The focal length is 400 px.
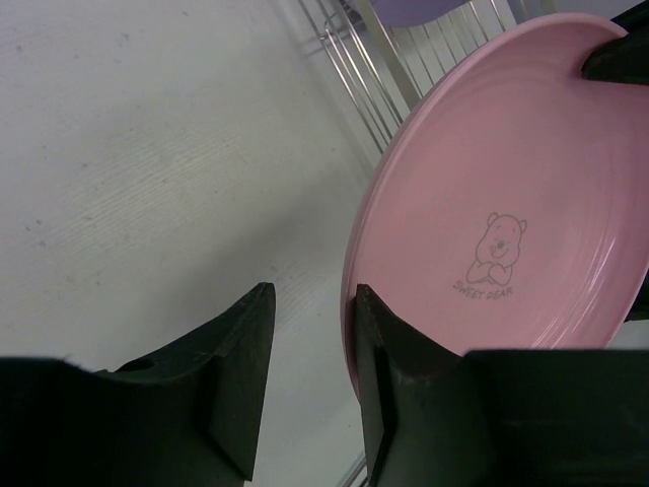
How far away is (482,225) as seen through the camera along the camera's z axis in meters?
0.182

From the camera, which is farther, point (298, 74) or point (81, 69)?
point (298, 74)

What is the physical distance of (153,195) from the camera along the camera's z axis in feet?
1.045

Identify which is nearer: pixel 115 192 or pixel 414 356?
pixel 414 356

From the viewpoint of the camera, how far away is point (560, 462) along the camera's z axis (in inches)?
1.14

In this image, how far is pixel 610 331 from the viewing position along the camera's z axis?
219 millimetres

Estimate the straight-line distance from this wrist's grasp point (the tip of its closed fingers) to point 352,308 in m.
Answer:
0.018

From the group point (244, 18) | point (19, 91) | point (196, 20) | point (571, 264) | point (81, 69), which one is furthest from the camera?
point (244, 18)

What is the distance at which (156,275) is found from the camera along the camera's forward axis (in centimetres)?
31.5

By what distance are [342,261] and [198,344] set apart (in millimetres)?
329

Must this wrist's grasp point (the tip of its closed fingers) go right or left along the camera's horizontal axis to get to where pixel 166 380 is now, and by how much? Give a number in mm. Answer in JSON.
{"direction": "left", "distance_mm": 18}

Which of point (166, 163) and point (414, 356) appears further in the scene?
point (166, 163)

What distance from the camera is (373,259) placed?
6.03 inches

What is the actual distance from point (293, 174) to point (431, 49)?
0.947ft

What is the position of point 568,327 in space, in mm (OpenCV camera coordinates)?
(136, 44, 222)

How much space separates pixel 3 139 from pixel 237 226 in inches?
6.90

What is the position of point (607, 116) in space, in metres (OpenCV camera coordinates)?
(0.135, -0.064, 0.188)

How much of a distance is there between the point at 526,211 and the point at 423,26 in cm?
42.7

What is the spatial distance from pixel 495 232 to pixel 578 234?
0.204 feet

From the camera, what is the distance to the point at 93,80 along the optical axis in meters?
0.302

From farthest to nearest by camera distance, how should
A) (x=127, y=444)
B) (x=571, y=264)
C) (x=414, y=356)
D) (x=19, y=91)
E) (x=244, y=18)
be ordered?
1. (x=244, y=18)
2. (x=19, y=91)
3. (x=571, y=264)
4. (x=414, y=356)
5. (x=127, y=444)

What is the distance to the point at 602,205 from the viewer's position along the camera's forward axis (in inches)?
8.29

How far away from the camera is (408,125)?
129 millimetres

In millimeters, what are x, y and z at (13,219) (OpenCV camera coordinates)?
(-214, -20, 268)

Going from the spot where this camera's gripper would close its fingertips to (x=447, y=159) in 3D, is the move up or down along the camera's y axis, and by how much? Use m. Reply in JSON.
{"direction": "up", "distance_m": 0.053}

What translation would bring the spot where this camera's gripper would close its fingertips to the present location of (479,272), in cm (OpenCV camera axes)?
(7.9, -0.5, 4.0)

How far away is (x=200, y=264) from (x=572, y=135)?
27.6 cm
